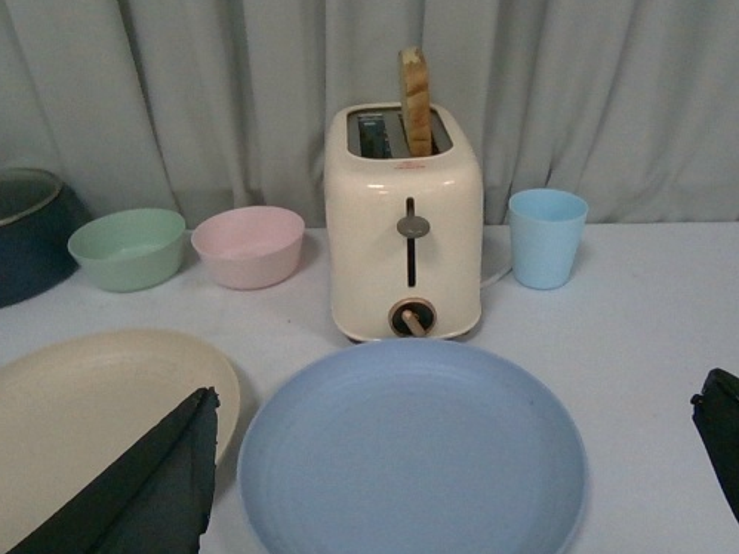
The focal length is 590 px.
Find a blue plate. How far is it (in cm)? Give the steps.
Location: (410, 471)
Edge pixels: (239, 473), (585, 473)
Apparent span = 585 − 239 = 346 px
Actual span ≈ 22.0 cm
Depth = focal length × actual span / apparent span = 590 × 22.0 / 346 = 37.5 cm
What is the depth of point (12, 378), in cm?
46.4
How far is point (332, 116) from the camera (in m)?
0.613
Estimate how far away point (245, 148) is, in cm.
65.1
